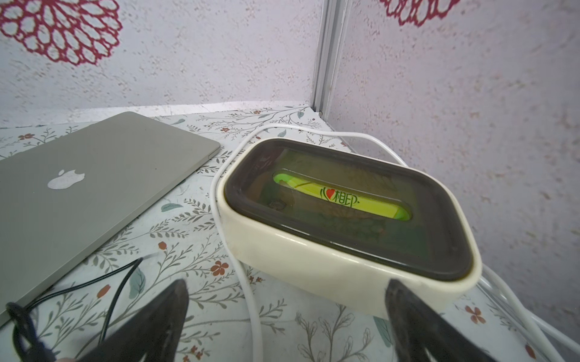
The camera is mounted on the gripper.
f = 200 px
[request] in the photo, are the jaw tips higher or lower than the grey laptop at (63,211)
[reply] lower
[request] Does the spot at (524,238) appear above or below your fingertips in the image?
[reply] above
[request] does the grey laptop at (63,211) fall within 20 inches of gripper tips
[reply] yep
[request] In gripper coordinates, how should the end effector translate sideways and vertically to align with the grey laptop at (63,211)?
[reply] 9.1 inches left; 1.4 inches down
